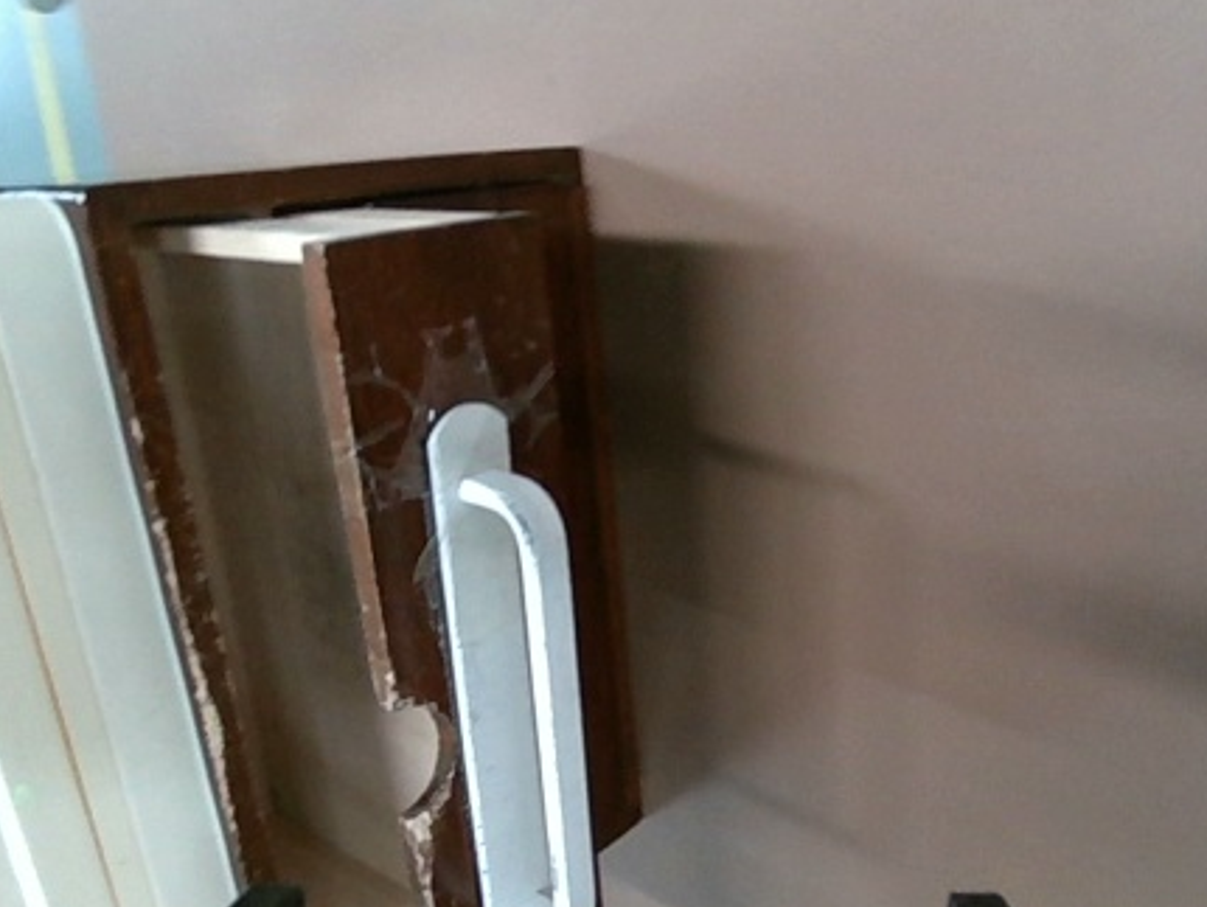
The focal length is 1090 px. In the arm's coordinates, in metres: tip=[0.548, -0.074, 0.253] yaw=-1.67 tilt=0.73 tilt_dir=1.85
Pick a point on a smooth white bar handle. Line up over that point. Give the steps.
Smooth white bar handle: pixel (503, 546)
Spot straight below the gripper: (1171, 412)
Error right in the picture ≈ -0.155 m
Error up in the picture ≈ -0.039 m
Picture right, in the arm's axes = (cos(yaw), sin(yaw)) = (cos(-1.67), sin(-1.67)) = (-0.099, -0.995)
Picture up, in the arm's axes = (-sin(yaw), cos(yaw)) = (0.995, -0.099)
Move = error right · picture right + error up · picture up = -0.155 · (-0.099, -0.995) + (-0.039) · (0.995, -0.099) = (-0.023, 0.158) m
Target = tip + move = (0.548, -0.074) + (-0.023, 0.158) = (0.525, 0.084) m
Distance to move = √((-0.023)² + 0.158²) = 0.160 m
Lined up to begin with (within 0.02 m)? 0.160 ≥ 0.02, so no
